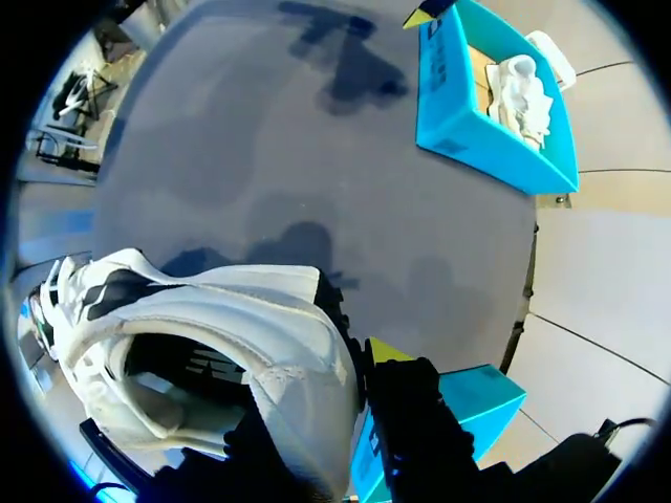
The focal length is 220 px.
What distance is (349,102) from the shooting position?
0.908ft

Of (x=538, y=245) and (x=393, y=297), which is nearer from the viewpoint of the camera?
(x=393, y=297)

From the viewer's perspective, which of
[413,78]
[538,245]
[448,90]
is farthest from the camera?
[538,245]

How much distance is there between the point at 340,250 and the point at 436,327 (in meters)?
0.22

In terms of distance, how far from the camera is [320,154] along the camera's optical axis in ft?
0.93

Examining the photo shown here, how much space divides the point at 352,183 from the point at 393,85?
0.20 meters

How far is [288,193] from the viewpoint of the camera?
0.29 meters

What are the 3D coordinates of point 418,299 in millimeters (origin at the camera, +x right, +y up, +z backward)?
(112, -68, -344)

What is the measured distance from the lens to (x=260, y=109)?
25.6 centimetres

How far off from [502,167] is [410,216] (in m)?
0.19

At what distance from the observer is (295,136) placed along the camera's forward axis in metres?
0.27

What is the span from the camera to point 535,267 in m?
1.25

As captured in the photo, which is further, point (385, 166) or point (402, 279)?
point (402, 279)

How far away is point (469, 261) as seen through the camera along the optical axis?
35.2cm

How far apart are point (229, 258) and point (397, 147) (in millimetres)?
299

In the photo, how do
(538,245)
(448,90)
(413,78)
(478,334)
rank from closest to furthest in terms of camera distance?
1. (448,90)
2. (413,78)
3. (478,334)
4. (538,245)

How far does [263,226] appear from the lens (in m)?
0.29

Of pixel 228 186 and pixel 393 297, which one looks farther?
pixel 393 297

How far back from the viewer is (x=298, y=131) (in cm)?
27.3

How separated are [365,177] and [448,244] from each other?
17.2 centimetres

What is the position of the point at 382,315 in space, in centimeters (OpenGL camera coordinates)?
(5.1, -9.2, -33.7)

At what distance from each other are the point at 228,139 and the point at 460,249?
413 mm

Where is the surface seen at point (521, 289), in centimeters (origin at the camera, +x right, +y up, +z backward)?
(39.7, -7.4, -39.4)
